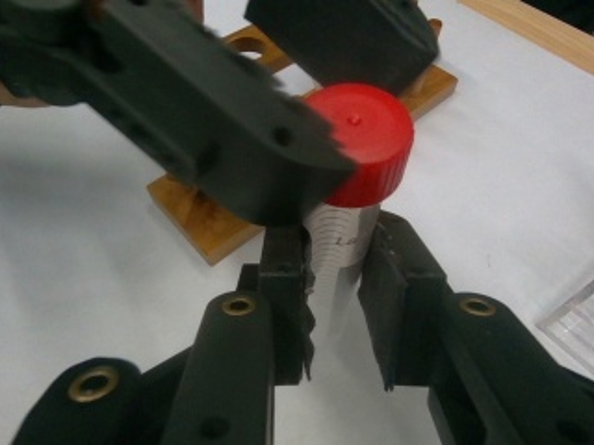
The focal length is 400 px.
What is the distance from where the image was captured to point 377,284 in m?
0.087

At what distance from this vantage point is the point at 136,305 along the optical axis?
22.0 centimetres

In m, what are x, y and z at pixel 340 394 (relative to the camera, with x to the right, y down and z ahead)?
(0.021, 0.083, 0.194)

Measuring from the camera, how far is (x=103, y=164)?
0.282 m

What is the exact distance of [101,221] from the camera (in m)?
0.253

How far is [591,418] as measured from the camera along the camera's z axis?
0.048 meters

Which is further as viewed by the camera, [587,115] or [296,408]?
[587,115]

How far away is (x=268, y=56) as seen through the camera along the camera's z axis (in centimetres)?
21.2

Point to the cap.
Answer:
(366, 139)

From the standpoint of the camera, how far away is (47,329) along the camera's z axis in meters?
0.211

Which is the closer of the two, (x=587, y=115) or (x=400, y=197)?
(x=400, y=197)

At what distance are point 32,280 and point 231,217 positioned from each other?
11.8 cm

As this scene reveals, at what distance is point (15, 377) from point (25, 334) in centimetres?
2.2

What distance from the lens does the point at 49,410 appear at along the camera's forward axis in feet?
0.174

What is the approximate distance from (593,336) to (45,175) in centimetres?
33.7

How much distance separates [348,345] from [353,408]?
0.099 ft

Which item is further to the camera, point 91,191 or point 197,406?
point 91,191

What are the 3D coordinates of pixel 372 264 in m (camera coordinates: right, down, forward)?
(0.017, 0.009, 0.090)
